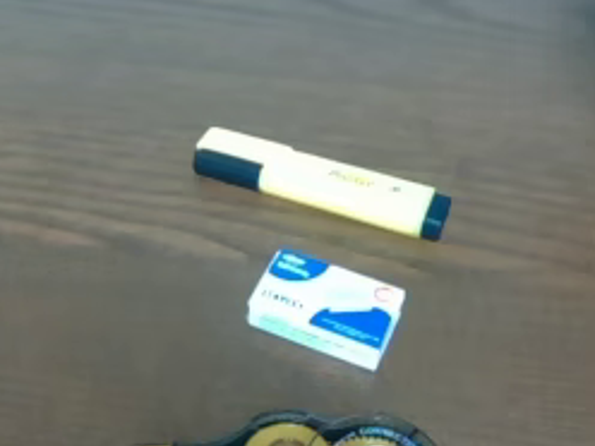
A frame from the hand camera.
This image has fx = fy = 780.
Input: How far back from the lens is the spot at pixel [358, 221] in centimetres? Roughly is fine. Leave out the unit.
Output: 35
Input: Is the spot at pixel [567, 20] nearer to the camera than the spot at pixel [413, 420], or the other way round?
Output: spot at pixel [413, 420]
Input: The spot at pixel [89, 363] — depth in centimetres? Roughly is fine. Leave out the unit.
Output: 28
